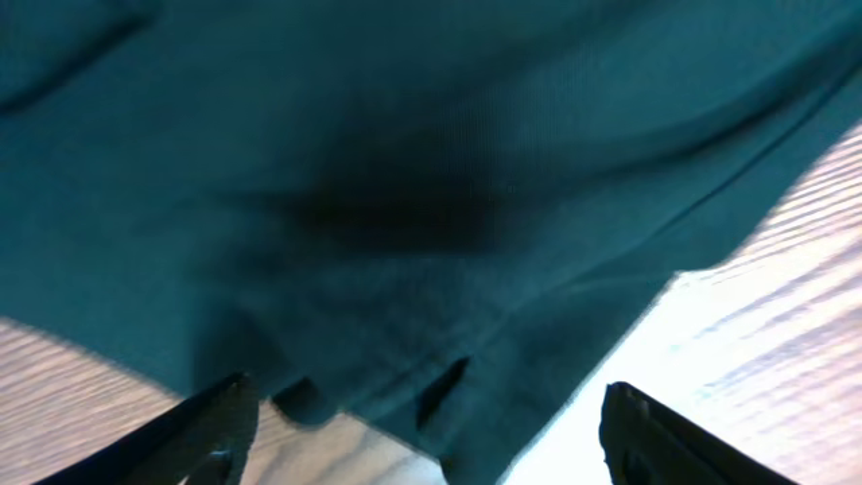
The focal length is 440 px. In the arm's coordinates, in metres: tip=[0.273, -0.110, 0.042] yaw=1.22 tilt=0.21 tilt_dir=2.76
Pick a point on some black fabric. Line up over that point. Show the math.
Black fabric: at (348, 196)
Spot straight below the gripper: (428, 315)
Error right in the picture ≈ -0.025 m
Error up in the picture ≈ 0.038 m
Picture right, in the arm's axes = (cos(yaw), sin(yaw)) = (cos(1.22), sin(1.22)) = (0.344, 0.939)
Picture up, in the arm's axes = (-sin(yaw), cos(yaw)) = (-0.939, 0.344)
Move = error right * picture right + error up * picture up = -0.025 * (0.344, 0.939) + 0.038 * (-0.939, 0.344) = (-0.044, -0.010) m
New position = tip + move = (0.273, -0.110) + (-0.044, -0.010) = (0.229, -0.120) m
Length of the move = sqrt((-0.044)^2 + (-0.010)^2) = 0.045 m
Lined up before moving (within 0.02 m)? 0.045 >= 0.02, so no
